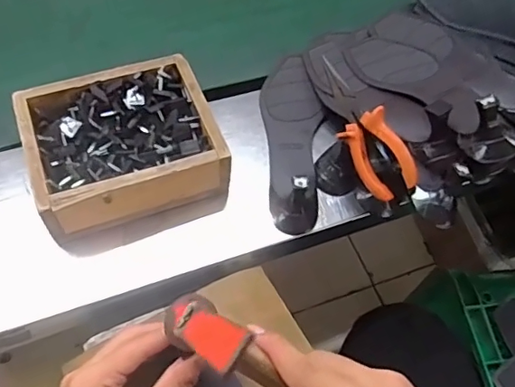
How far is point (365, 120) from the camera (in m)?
0.504
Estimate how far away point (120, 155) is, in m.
0.493
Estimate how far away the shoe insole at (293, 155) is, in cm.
57.1
